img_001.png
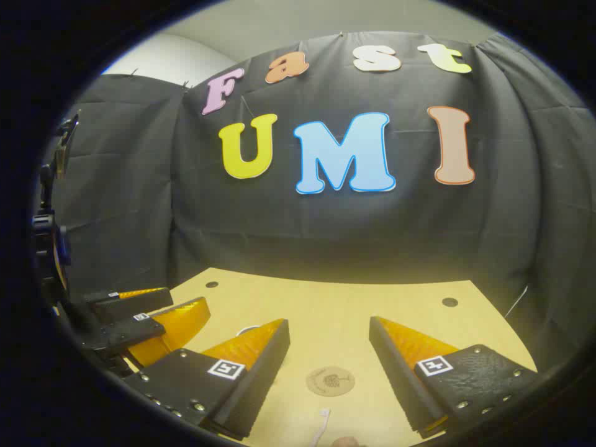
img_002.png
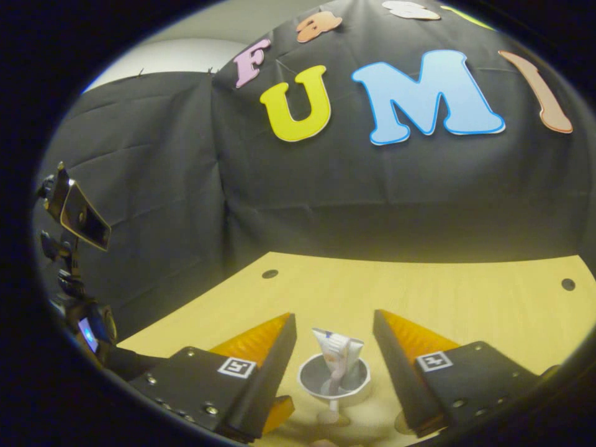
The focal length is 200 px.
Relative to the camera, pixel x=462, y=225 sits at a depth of 37.0 centimetres.
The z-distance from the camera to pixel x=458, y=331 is 20.4 centimetres.
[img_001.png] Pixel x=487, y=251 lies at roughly 44.9 centimetres from the camera.
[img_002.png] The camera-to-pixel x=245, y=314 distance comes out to 41.7 centimetres.
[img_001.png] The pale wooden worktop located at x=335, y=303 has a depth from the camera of 55.3 centimetres.
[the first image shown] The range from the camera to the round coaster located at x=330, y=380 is 26.4 centimetres.
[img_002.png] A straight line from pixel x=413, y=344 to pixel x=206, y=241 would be 99.1 centimetres long.
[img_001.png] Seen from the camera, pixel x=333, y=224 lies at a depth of 69.8 centimetres.
